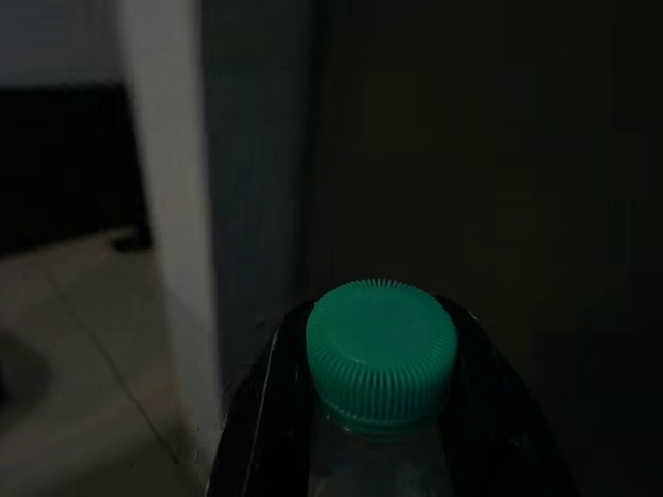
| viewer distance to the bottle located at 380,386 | 0.067 m |
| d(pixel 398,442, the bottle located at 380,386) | 0.016 m |
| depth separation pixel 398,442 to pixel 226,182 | 0.377 m |
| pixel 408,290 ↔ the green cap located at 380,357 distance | 0.019 m |
